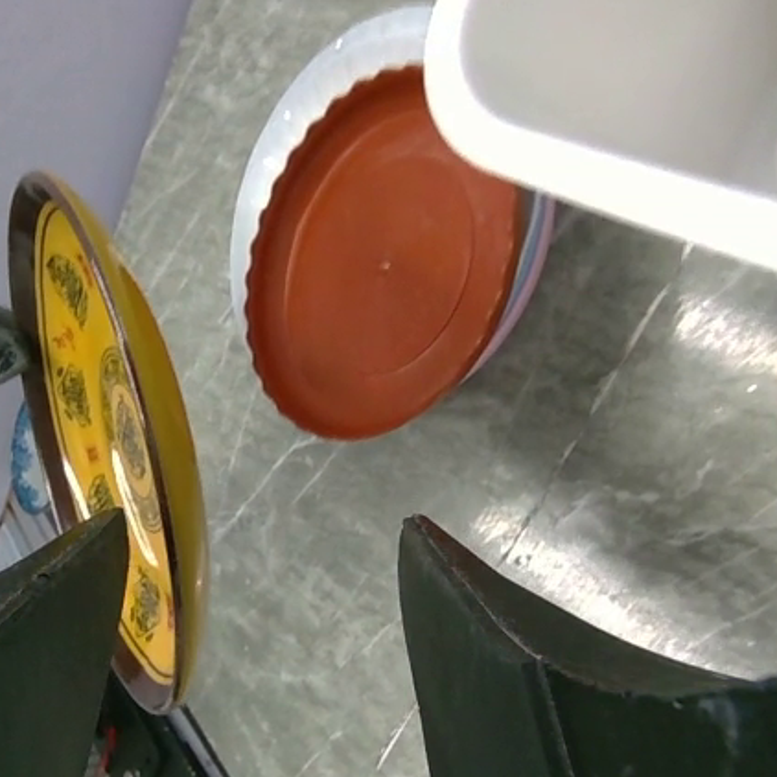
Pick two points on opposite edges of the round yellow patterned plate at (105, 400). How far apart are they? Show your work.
True size ≈ 13.7 cm
Edges: (48, 175), (180, 702)
Apparent size = sqrt((180 - 48)^2 + (702 - 175)^2) = 543 px
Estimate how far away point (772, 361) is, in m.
0.273
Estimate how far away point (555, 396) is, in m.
0.338
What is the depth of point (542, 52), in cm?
20.0
